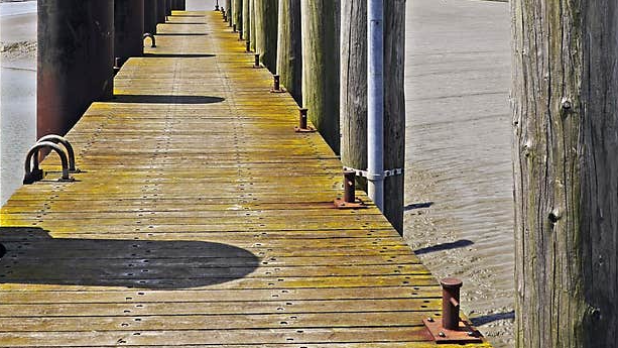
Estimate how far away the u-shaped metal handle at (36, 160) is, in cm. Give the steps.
Opposite edges: (24, 163), (68, 163)
True size ≈ 27.7 cm
Size in the image = 68 − 24 = 44 px
Focal length ≈ 1260 px
Depth = focal length × true size / size in the image = 1260 × 27.7 / 44 = 793.2 cm
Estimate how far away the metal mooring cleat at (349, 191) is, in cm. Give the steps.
Opposite edges: (349, 169), (349, 209)
True size ≈ 22.5 cm
Size in the image = 209 − 169 = 40 px
Depth = focal length × true size / size in the image = 1260 × 22.5 / 40 = 708.8 cm
